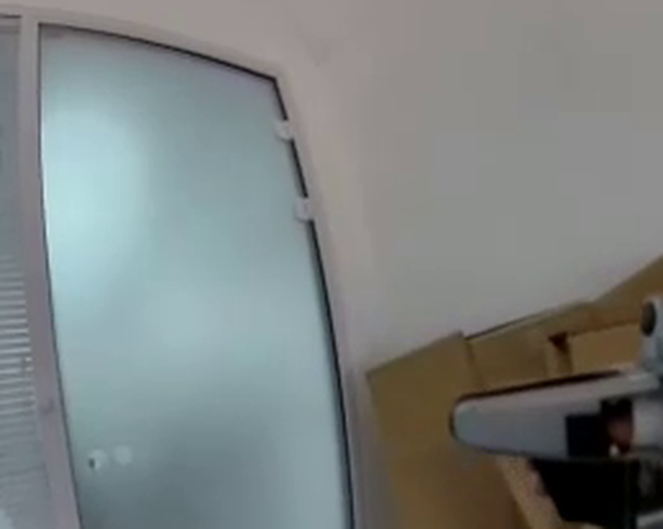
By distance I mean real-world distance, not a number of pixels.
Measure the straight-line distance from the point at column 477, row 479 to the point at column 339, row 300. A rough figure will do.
approximately 0.7m
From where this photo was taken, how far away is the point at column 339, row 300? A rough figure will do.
approximately 1.3m
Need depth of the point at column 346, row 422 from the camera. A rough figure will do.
approximately 1.2m
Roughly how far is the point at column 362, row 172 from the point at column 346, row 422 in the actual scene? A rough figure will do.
approximately 0.9m
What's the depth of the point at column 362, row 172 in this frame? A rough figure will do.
approximately 1.6m
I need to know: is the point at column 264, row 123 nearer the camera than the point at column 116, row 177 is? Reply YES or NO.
NO
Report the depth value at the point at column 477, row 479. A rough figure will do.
approximately 0.9m
